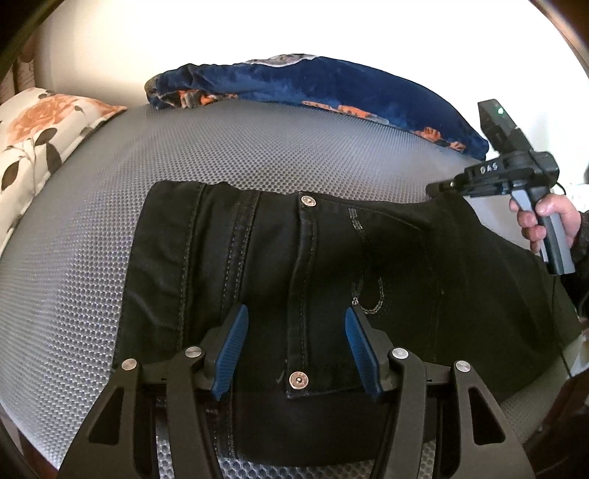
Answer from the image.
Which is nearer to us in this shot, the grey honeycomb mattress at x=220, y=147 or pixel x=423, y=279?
Pixel x=423, y=279.
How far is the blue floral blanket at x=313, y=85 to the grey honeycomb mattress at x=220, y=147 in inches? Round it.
About 8 inches.
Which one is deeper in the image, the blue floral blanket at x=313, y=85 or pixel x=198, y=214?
The blue floral blanket at x=313, y=85.
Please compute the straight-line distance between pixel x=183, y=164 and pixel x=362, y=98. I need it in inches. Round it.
About 13 inches.
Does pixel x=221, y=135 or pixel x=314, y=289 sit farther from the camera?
Pixel x=221, y=135.
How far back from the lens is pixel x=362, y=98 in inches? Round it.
About 14 inches.
